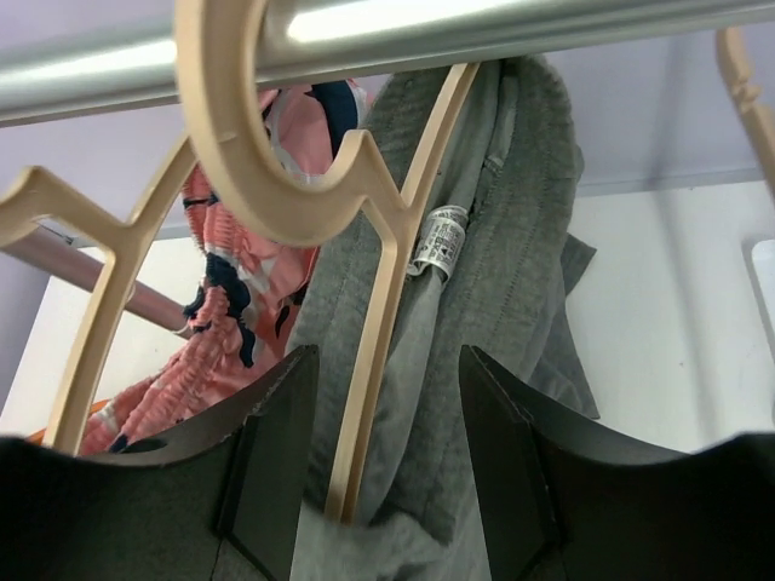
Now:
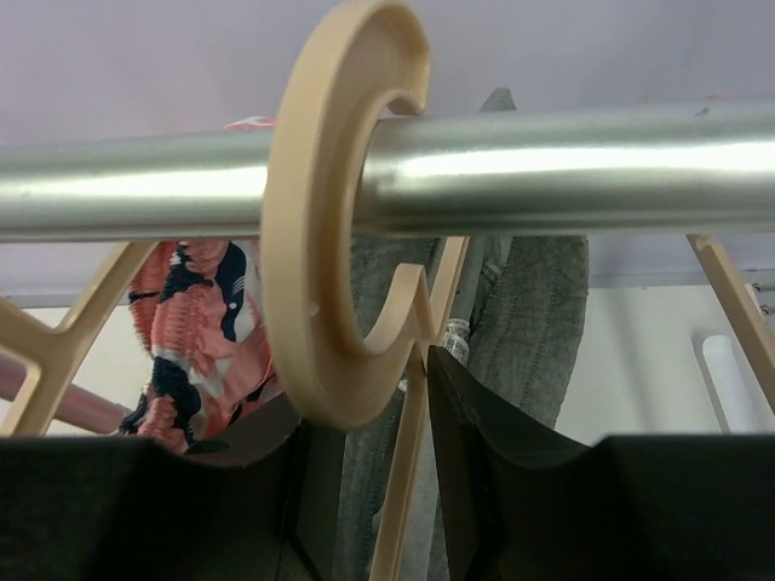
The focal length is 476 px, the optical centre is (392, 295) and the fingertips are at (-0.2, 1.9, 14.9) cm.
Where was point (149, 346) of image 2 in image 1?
[202, 245]
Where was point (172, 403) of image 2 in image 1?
[224, 294]
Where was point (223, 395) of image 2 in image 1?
[269, 291]
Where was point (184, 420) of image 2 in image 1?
[236, 311]
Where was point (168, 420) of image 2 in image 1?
[222, 308]
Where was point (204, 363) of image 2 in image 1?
[250, 262]
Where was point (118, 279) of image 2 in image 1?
[171, 183]
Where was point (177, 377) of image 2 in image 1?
[227, 271]
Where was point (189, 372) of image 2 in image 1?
[238, 268]
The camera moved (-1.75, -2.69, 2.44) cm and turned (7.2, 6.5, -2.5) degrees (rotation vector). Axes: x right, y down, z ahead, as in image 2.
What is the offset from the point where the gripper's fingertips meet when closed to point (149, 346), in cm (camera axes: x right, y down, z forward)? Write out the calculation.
In image 1: (202, 245)
Lens distortion: small
Without the rotation = (202, 245) rotated by (-7.2, -6.5, 2.5) degrees = (139, 294)
Shift in y = 294 - 346 = -52 px
Pixels from centre = 294 - 295 = -1 px
Depth = (focal length * move down - pixels from centre * move ahead) / shift = (476 * (-2.69) - (-1) * 2.44) / (-52) = (-1280.44 - (-2.44)) / (-52) = -1278 / (-52) = 24.6 cm
Right of the camera: about -12.7 cm
Down from the camera: about 2.7 cm
Offset = (right, down, depth) - fingertips = (-12.7, 2.7, 24.6) - (-0.2, 1.9, 14.9) = (-12.5, 0.8, 9.7) cm
If I closed now, would that point be between the fingertips? no
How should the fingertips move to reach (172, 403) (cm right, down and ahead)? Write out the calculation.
In image 1: (224, 294)
Lens distortion: small
Without the rotation = (224, 294) rotated by (-7.2, -6.5, 2.5) degrees = (158, 347)
Shift in y = 347 - 403 = -56 px
Pixels from centre = 347 - 295 = 52 px
Depth = (focal length * move down - pixels from centre * move ahead) / shift = (476 * (-2.69) - 52 * 2.44) / (-56) = (-1280.44 - 126.88) / (-56) = -1407.32 / (-56) = 25.1 cm
Right of the camera = (x - centre x) * depth / focal length = (172 - 392) * 25.1 / 476 = -11.6 cm
Down from the camera = (y - centre y) * depth / focal length = (403 - 295) * 25.1 / 476 = 5.7 cm
Offset = (right, down, depth) - fingertips = (-11.6, 5.7, 25.1) - (-0.2, 1.9, 14.9) = (-11.4, 3.8, 10.2) cm
If I closed now, would that point be between the fingertips? no
